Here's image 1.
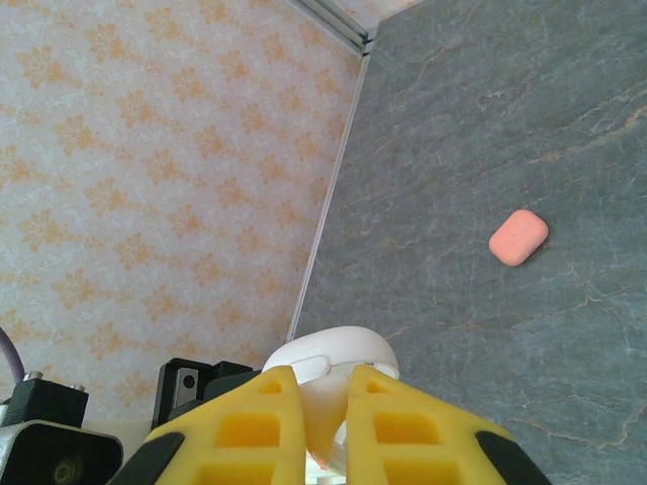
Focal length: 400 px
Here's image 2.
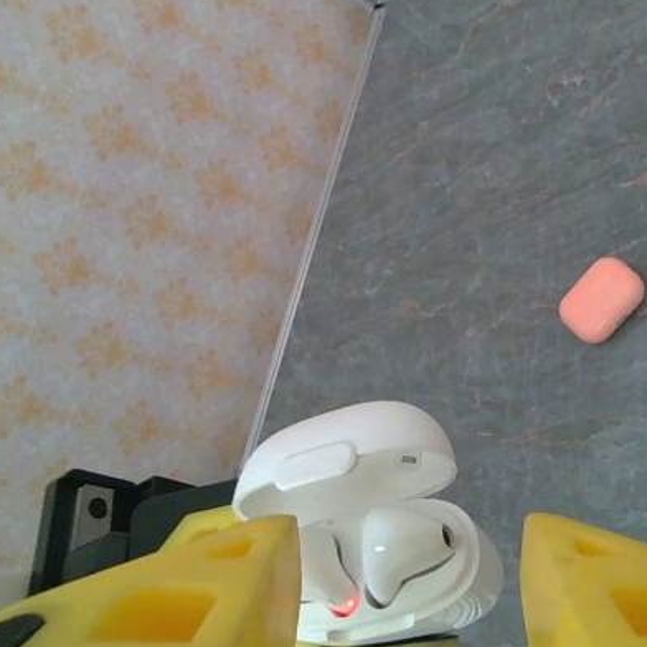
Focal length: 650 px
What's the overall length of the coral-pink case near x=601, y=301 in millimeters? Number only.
62
